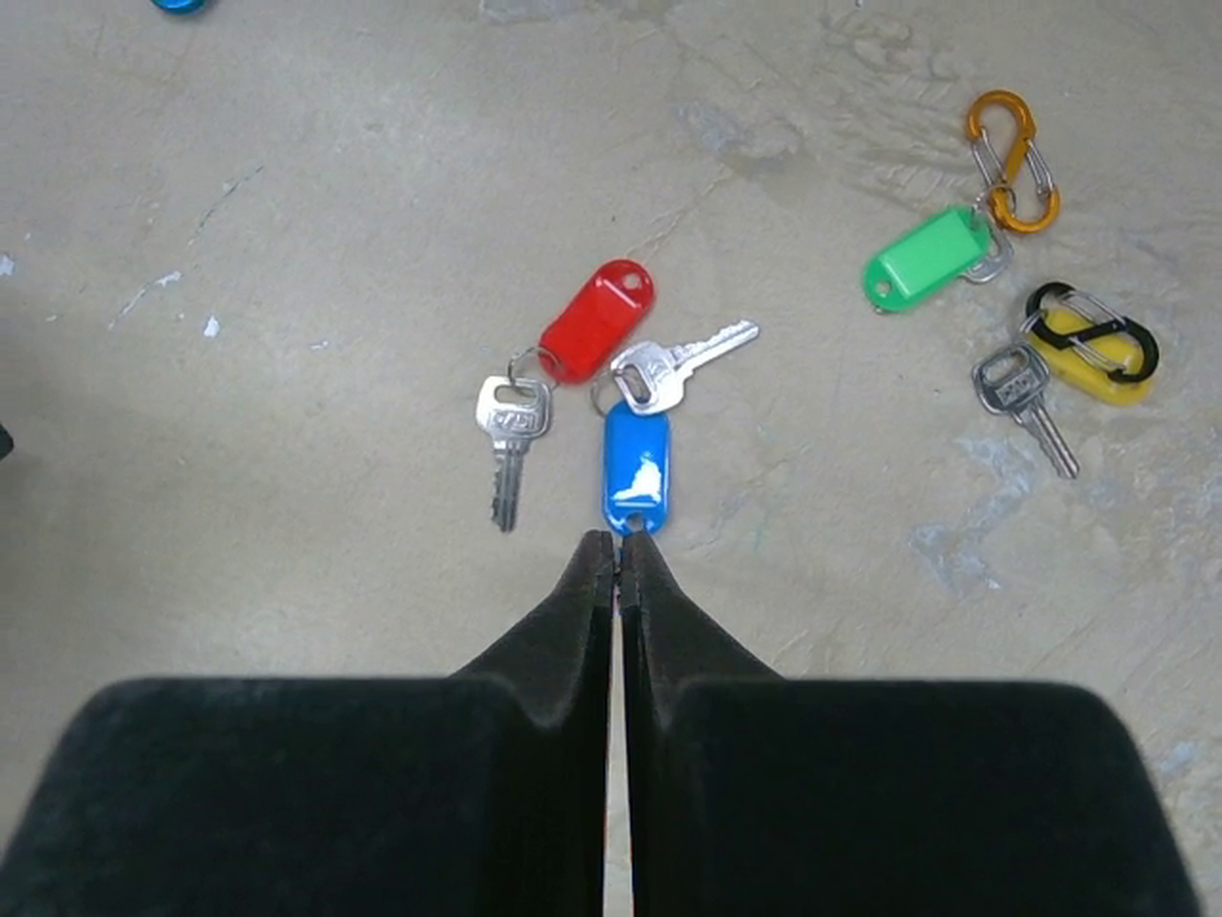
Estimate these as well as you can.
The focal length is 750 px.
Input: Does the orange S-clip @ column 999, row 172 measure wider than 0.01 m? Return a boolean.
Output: true
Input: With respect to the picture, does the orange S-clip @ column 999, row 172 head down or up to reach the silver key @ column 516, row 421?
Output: down
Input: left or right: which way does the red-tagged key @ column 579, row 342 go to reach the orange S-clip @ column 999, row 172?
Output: right
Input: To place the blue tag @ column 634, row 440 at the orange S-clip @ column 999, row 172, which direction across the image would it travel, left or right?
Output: right
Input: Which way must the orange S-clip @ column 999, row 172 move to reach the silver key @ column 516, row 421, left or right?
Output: left
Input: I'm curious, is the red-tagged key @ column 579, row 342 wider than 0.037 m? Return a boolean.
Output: false
